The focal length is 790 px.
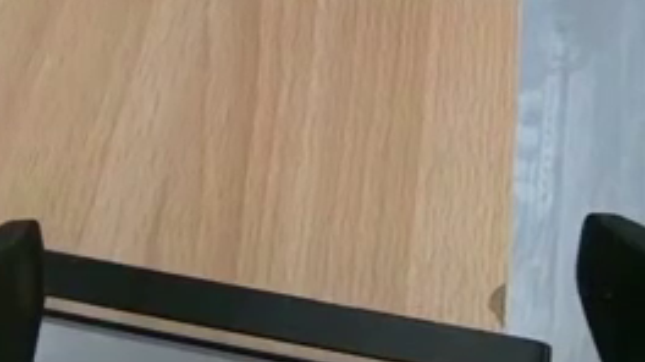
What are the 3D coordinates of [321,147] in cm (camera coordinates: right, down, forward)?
(-0.1, -1.0, 24.6)

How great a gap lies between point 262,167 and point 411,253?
0.051 m

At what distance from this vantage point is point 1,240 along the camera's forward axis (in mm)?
94

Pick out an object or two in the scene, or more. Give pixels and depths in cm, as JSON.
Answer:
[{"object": "shelf", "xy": [240, 15], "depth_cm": 26.3}]

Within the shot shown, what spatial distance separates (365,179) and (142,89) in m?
0.076

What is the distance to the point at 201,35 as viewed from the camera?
25.9 centimetres

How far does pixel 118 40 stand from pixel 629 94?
29.6 centimetres

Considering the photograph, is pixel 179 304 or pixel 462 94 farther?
pixel 462 94

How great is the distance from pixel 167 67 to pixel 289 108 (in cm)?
4.2

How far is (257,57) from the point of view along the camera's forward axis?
25.7 centimetres

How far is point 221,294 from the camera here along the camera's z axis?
0.192 meters

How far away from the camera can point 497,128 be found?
253 mm

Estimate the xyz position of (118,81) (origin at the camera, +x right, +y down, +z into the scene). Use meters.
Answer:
(-0.066, -0.032, 0.249)

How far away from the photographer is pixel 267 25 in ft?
0.862

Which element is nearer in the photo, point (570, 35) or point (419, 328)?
point (419, 328)

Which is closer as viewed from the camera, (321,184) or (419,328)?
(419,328)

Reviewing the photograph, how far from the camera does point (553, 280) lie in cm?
39.5

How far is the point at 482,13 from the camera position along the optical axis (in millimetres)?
270
